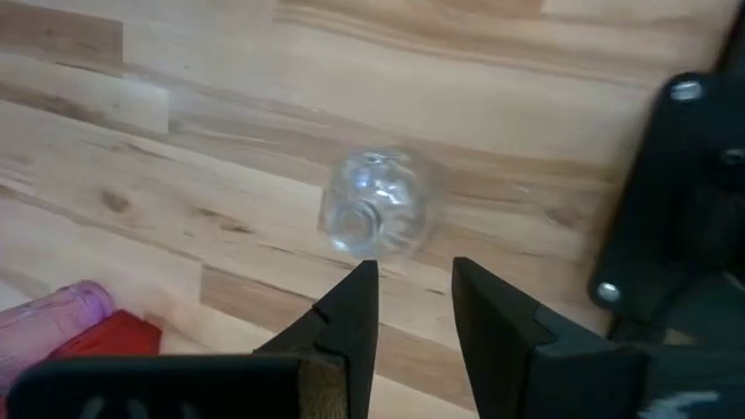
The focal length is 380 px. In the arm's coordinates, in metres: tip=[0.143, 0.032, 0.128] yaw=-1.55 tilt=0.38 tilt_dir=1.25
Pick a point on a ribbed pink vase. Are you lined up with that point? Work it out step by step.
Ribbed pink vase: at (44, 321)
Where the gripper would land: (477, 190)
Offset right in the image ~ -0.347 m
Offset up in the image ~ -0.124 m
Image right, in the arm's axes = (cos(yaw), sin(yaw)) = (cos(-1.55), sin(-1.55)) = (0.021, -1.000)
Image up, in the arm's axes = (-sin(yaw), cos(yaw)) = (1.000, 0.021)
Move = offset right * image right + offset up * image up = -0.347 * (0.021, -1.000) + (-0.124) * (1.000, 0.021) = (-0.131, 0.344) m
Target = tip + move = (0.143, 0.032) + (-0.131, 0.344) = (0.012, 0.376) m
Length of the move = sqrt((-0.131)**2 + 0.344**2) = 0.368 m
Lined up (within 0.02 m)? 0.368 >= 0.02, so no
